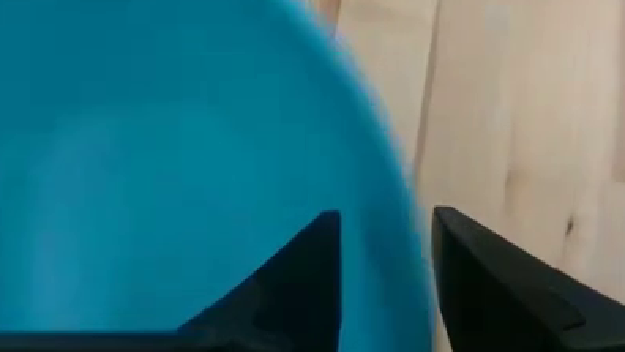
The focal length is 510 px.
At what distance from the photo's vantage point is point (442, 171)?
22.8cm

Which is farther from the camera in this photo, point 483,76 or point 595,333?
point 483,76

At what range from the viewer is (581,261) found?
9.10 inches

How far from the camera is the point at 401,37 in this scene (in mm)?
230

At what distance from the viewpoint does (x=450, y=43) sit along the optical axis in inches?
9.12

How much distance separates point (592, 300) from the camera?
6.5 centimetres

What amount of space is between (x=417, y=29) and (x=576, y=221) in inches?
4.56

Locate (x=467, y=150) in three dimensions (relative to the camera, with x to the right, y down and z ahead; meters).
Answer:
(0.071, -0.012, 0.229)

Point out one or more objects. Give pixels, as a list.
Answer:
- bright cyan bowl (98, 122)

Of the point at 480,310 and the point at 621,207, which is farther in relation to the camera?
the point at 621,207

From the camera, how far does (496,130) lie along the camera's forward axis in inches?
9.11

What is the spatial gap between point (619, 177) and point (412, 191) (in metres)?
0.10

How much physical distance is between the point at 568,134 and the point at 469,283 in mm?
183

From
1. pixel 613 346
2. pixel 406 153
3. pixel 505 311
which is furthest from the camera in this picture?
pixel 406 153

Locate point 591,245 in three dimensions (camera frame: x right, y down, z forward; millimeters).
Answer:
(129, 32, 232)

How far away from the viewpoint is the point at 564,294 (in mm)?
66

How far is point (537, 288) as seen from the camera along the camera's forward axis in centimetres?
6.9

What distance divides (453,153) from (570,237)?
0.07m
